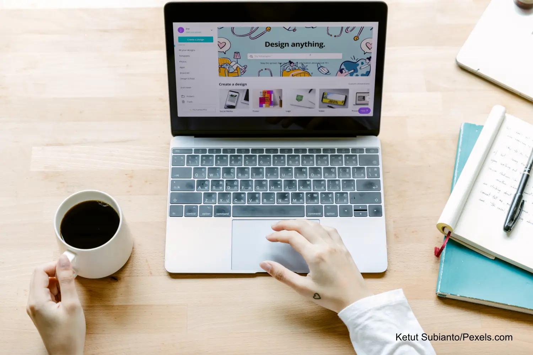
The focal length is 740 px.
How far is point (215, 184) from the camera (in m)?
0.967
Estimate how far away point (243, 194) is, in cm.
96.2
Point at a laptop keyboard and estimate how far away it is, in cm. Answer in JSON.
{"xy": [276, 182], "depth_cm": 96.8}
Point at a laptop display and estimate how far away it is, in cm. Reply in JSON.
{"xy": [276, 75], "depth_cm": 95.5}
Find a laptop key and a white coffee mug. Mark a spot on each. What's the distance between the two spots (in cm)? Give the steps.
Laptop key: at (268, 211), depth ~ 95.4 cm
White coffee mug: at (103, 252), depth ~ 87.3 cm
Difference in the image plane ~ 20.1 cm
Depth difference = 95.4 - 87.3 = 8.1 cm
Total distance = sqrt(difference in the image plane**2 + depth difference**2) = sqrt(20.1**2 + 8.1**2) = 21.7 cm
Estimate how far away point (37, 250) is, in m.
0.948
